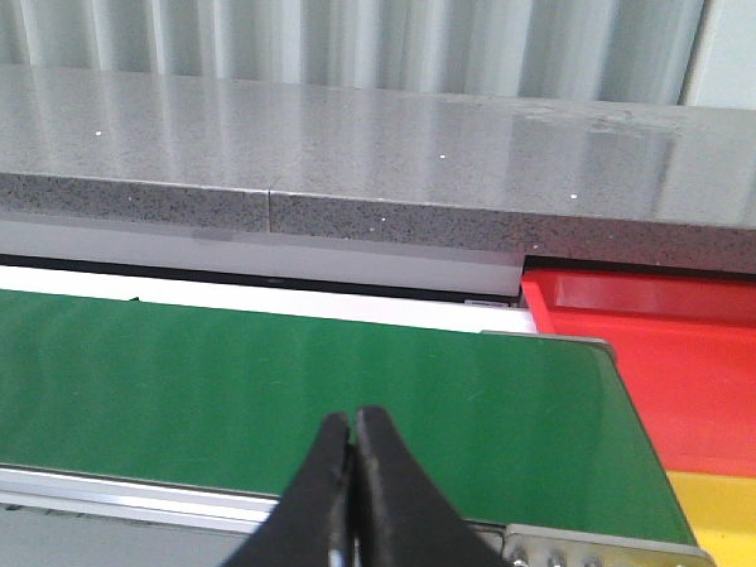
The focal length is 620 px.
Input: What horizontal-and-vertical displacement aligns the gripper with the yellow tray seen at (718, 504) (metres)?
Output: 0.189m right and 0.145m down
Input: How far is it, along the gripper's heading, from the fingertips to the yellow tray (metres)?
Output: ~0.160m
